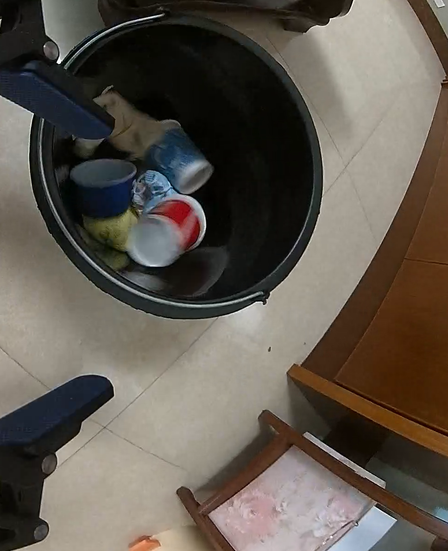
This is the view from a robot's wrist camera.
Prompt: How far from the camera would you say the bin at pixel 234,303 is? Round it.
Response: 8 inches.

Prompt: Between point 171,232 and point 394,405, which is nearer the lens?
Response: Point 171,232.

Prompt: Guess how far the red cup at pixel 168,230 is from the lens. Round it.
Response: 11 inches.

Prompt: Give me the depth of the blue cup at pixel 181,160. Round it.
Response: 12 inches.

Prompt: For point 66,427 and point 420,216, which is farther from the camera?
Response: Point 420,216.

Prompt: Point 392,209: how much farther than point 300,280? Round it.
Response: 8 inches.

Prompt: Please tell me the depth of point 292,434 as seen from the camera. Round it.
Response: 21 inches.

